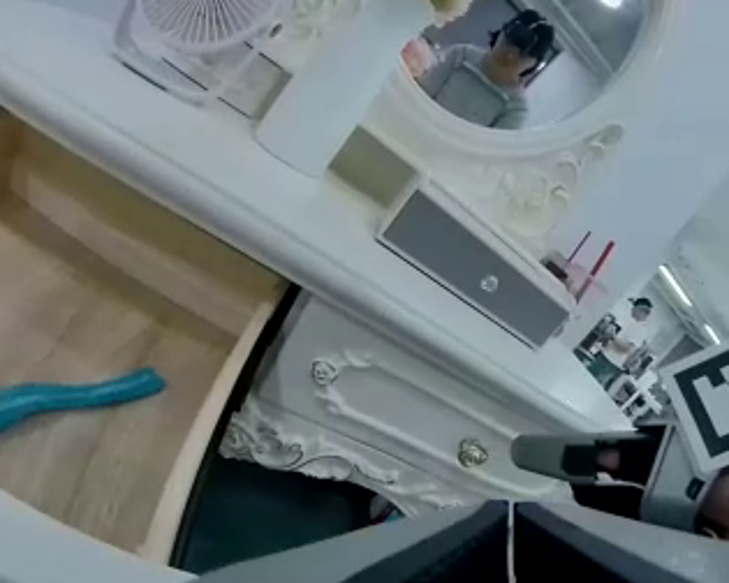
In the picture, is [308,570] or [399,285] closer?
[308,570]

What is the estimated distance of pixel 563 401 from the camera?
0.30 m

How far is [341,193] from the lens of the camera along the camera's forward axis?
0.46 metres

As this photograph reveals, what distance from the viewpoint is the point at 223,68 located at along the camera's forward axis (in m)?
0.35

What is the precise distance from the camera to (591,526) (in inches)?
2.55

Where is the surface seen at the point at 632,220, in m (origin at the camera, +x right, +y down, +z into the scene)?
(0.581, -0.180, 0.623)

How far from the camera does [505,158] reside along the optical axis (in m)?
0.59

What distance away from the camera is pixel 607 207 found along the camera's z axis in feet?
2.01

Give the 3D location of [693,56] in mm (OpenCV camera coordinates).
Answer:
(631, -552, 458)

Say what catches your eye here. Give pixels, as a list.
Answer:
- drawer [3,327]

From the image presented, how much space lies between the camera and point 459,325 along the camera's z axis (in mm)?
309

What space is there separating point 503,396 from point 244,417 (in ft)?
0.80

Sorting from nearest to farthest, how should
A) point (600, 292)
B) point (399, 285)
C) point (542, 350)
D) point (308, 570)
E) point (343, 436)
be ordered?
point (308, 570) → point (399, 285) → point (343, 436) → point (542, 350) → point (600, 292)

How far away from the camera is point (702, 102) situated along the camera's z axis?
49.5cm

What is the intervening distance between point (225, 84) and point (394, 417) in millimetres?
392

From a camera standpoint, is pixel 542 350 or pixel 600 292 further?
pixel 600 292

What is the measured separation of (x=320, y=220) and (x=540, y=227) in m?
0.49

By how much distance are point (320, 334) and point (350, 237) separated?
0.09m
